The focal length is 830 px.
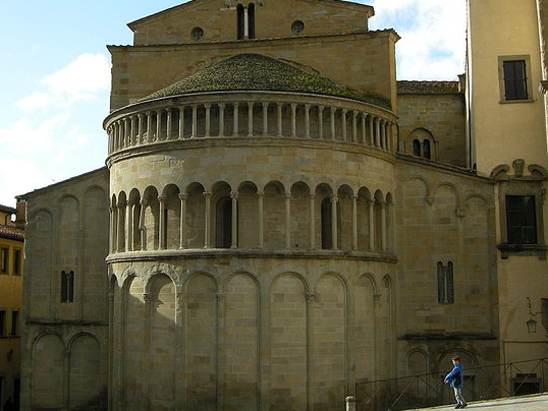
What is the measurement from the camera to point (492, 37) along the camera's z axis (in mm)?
33523

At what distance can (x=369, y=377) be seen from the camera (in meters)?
30.4

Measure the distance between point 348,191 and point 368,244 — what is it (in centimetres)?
232

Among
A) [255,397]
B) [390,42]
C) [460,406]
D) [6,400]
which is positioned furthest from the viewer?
[6,400]

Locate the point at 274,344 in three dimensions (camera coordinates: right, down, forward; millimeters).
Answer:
(15, 4806, 28806)

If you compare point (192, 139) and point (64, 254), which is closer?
point (192, 139)

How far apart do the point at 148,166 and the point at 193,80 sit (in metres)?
3.75

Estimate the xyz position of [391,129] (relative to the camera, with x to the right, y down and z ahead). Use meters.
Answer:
(4.74, -3.06, 33.35)

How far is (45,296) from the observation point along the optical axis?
35.6 meters

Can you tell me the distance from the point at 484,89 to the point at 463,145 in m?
9.41

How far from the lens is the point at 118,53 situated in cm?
3729

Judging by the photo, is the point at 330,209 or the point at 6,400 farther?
the point at 6,400

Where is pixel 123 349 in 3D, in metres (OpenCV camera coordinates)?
(-5.61, 5.37, 30.96)

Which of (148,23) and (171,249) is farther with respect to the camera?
(148,23)

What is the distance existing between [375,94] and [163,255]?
11919mm

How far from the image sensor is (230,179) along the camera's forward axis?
29.3 m

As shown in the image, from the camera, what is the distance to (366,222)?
31.6 meters

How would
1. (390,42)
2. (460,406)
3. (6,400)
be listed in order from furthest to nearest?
(6,400)
(390,42)
(460,406)

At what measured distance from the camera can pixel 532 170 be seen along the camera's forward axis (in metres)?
32.7

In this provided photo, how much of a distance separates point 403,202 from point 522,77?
6.85m

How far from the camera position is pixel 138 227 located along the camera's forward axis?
102 feet

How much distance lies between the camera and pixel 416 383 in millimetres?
32638

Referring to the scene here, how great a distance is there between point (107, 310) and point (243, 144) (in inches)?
383
